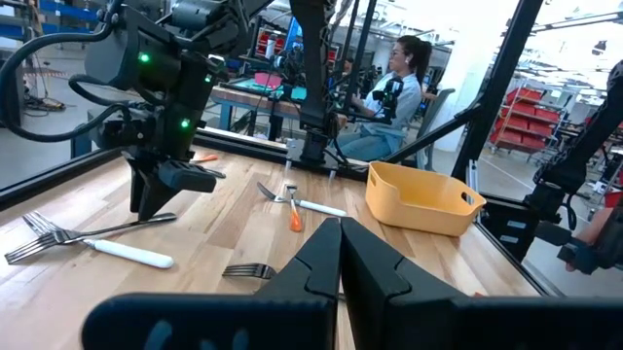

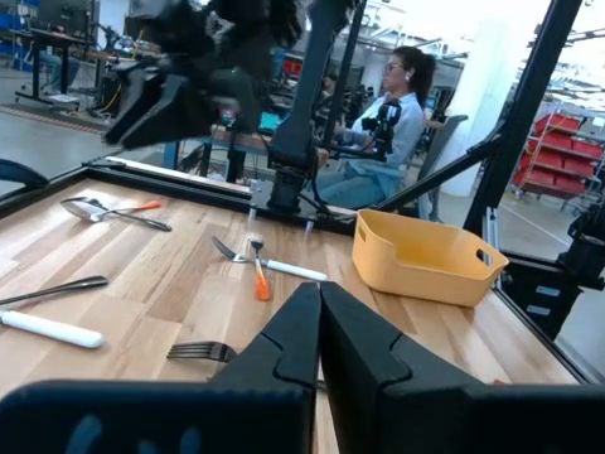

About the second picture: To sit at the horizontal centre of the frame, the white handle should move right.
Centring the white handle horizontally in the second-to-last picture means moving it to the right.
